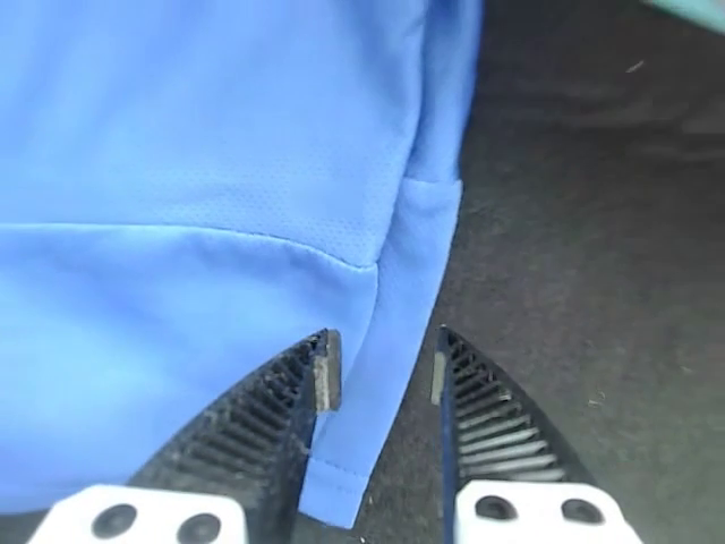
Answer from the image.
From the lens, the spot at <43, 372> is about 5.5in away.
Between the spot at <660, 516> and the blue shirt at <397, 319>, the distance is 4.8in.
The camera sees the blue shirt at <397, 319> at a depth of 5.4in.
